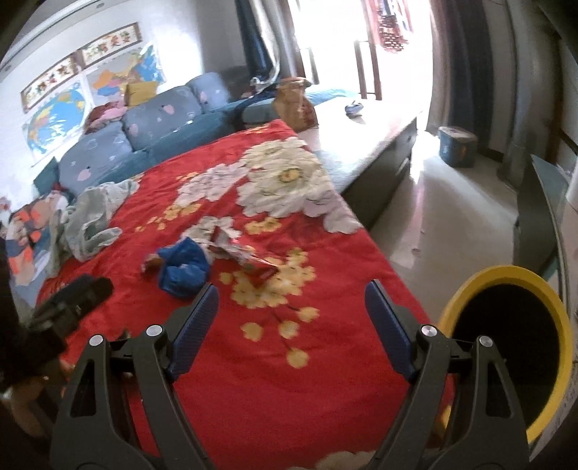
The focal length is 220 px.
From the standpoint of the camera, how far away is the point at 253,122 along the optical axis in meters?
1.853

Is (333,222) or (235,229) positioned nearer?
(333,222)

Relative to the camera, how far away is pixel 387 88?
75.83 inches

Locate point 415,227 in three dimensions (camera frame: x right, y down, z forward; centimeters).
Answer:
(62.1, -1.4, 97.6)

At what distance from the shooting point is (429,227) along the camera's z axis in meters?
0.948

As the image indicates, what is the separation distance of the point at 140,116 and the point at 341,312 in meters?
2.775

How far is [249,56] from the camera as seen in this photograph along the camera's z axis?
81.27 inches

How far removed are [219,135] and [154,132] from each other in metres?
0.901

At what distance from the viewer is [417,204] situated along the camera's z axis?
1.086 meters

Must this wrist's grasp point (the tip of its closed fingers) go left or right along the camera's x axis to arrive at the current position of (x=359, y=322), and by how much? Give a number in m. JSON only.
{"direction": "right", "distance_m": 0.056}

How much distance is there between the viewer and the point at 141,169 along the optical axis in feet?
5.118

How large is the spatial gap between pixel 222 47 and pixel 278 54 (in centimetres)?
116.4

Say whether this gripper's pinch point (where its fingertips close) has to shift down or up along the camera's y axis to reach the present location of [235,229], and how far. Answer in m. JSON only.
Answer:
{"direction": "up", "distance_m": 0.038}

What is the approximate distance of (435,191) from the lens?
113.2 centimetres

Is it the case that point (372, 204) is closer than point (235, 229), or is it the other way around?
point (235, 229)

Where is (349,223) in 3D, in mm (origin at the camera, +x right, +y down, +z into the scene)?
(69, -7, 249)

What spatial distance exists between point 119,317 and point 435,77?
2.111 meters

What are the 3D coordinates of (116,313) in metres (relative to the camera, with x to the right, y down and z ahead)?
(-0.232, 0.112, 0.215)

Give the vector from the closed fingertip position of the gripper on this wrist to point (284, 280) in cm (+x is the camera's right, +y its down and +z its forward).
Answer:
(-0.6, 1.3, 8.6)

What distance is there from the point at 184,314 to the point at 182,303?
0.158 metres

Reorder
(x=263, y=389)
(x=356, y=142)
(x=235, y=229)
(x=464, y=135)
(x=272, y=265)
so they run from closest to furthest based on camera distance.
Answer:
1. (x=263, y=389)
2. (x=272, y=265)
3. (x=235, y=229)
4. (x=356, y=142)
5. (x=464, y=135)

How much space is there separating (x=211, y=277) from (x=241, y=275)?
0.038 m

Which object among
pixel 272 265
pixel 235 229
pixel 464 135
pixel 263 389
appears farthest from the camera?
pixel 464 135

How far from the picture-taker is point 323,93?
5.274 feet

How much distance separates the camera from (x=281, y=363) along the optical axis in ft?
0.504

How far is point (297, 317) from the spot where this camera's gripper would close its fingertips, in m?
0.066

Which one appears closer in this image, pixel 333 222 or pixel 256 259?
pixel 256 259
